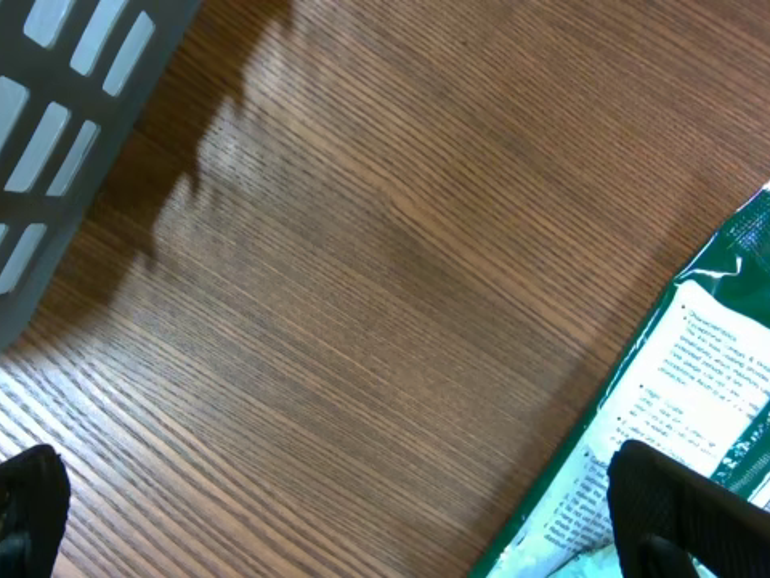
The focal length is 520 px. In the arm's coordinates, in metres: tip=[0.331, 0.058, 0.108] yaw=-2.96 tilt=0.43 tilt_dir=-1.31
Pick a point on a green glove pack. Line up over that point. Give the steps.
Green glove pack: at (725, 390)
Where the gripper would land: (348, 364)
Gap right in the image ≈ 0.143 m
Gap up in the image ≈ -0.006 m
Image right, in the arm's axes = (cos(yaw), sin(yaw)) = (cos(-2.96), sin(-2.96)) = (-0.984, -0.181)
Image up, in the arm's axes = (-sin(yaw), cos(yaw)) = (0.181, -0.984)
Move = gap right × image right + gap up × image up = 0.143 × (-0.984, -0.181) + (-0.006) × (0.181, -0.984) = (-0.142, -0.020) m
Target = tip + move = (0.331, 0.058) + (-0.142, -0.020) = (0.189, 0.038) m
Distance to move = √((-0.142)² + (-0.020)²) = 0.143 m
Already lined up (within 0.02 m)? 0.143 ≥ 0.02, so no
